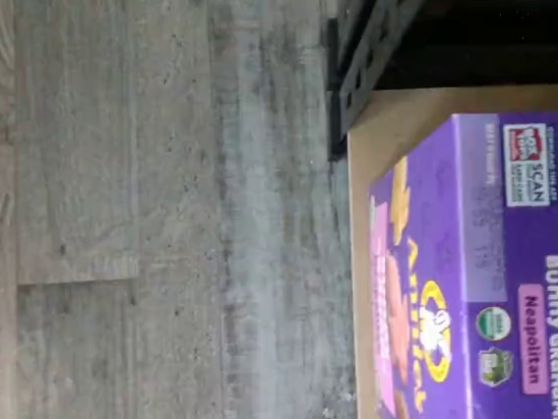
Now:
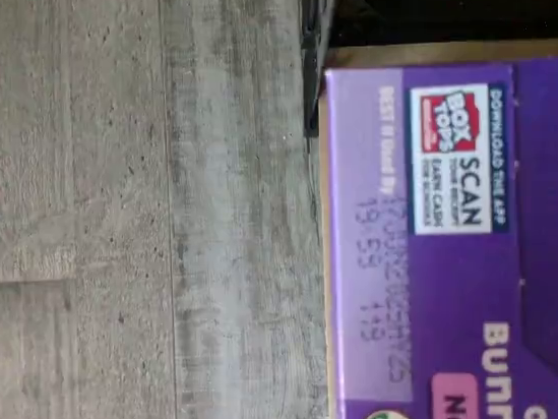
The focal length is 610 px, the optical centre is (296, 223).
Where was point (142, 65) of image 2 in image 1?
[195, 103]
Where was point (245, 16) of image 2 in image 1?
[280, 64]
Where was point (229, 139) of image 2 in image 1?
[266, 163]
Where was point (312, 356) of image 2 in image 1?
[335, 342]
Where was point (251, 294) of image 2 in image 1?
[285, 291]
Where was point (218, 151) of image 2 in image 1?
[257, 172]
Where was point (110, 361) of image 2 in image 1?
[167, 347]
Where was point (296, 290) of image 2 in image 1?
[321, 287]
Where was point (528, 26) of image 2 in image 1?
[510, 76]
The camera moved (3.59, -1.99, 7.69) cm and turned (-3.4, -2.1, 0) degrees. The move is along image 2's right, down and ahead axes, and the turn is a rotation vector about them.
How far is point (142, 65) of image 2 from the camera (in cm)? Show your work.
Same point in image 1: (195, 103)
Lens distortion: small
Without the rotation = (195, 103) rotated by (3.4, 2.1, 0) degrees = (217, 66)
Disparity in x = 217 - 142 = 75 px
Pixels from centre = 217 - 296 = -79 px
Depth = (focal length × move right - pixels from centre × move ahead) / disparity = (610 × 3.59 - (-79) × 7.69) / 75 = (2189.9 - (-607.51)) / 75 = 2797.41 / 75 = 37.3 cm
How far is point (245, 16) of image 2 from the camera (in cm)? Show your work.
Same point in image 1: (280, 64)
Lens distortion: small
Without the rotation = (280, 64) rotated by (3.4, 2.1, 0) degrees = (302, 25)
Disparity in x = 302 - 245 = 57 px
Pixels from centre = 302 - 296 = 6 px
Depth = (focal length × move right - pixels from centre × move ahead) / disparity = (610 × 3.59 - 6 × 7.69) / 57 = (2189.9 - 46.14) / 57 = 2143.76 / 57 = 37.6 cm
